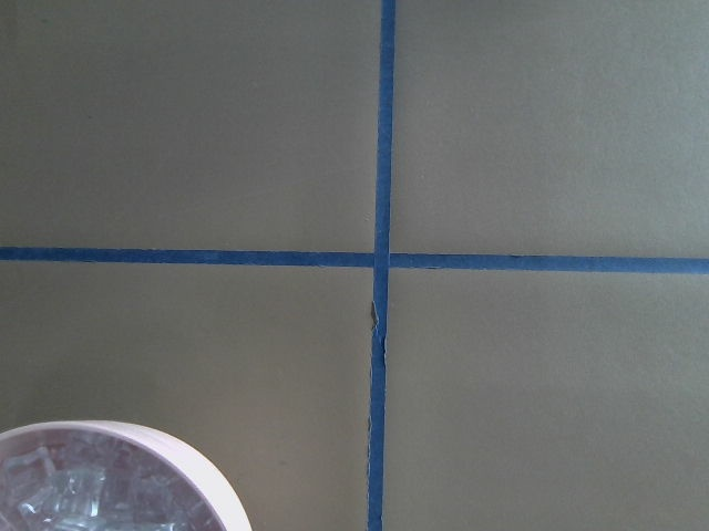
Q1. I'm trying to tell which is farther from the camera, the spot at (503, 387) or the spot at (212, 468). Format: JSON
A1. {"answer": "spot at (503, 387)"}

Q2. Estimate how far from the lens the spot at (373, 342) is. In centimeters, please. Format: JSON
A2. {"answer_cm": 35.0}

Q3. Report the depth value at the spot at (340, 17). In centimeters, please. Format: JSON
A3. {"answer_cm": 36.9}

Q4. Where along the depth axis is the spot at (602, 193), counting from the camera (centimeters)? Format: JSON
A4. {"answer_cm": 34.3}

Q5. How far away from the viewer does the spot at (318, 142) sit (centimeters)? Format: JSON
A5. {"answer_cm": 36.3}

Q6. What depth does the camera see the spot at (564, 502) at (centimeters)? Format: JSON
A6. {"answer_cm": 33.2}

